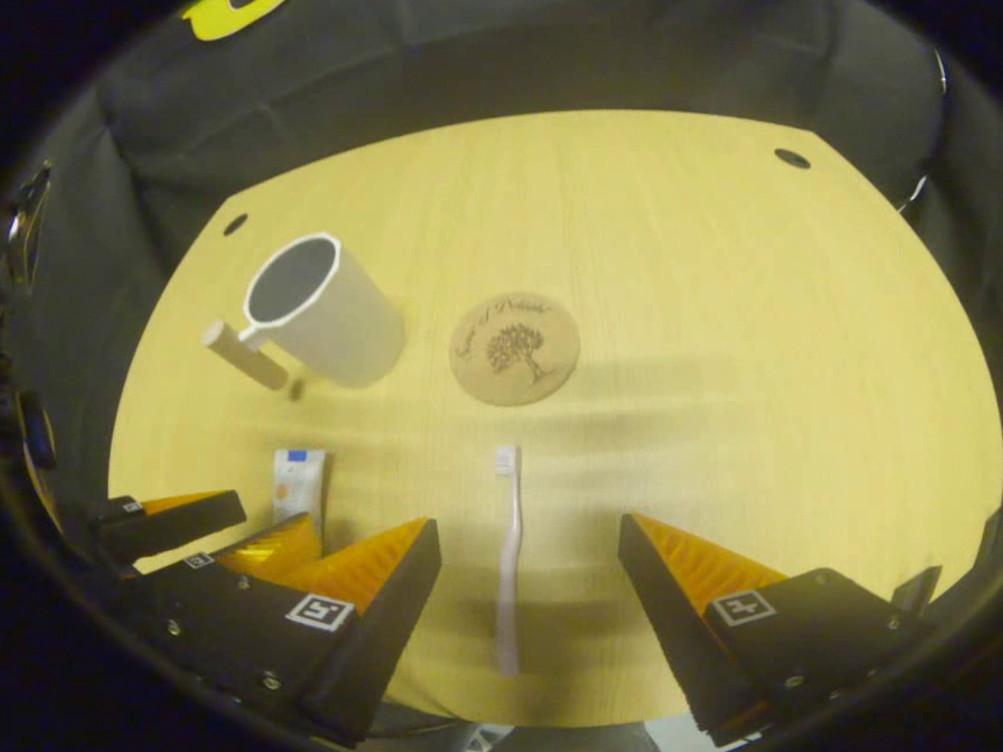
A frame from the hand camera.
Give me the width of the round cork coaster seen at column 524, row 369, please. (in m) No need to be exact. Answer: 0.09 metres, roughly.
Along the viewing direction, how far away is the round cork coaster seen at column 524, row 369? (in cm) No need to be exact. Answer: Estimated at 24 centimetres.
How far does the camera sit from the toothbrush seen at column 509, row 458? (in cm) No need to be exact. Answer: I'd estimate 21 centimetres.
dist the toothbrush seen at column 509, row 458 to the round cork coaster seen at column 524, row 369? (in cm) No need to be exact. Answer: 7 centimetres or so.
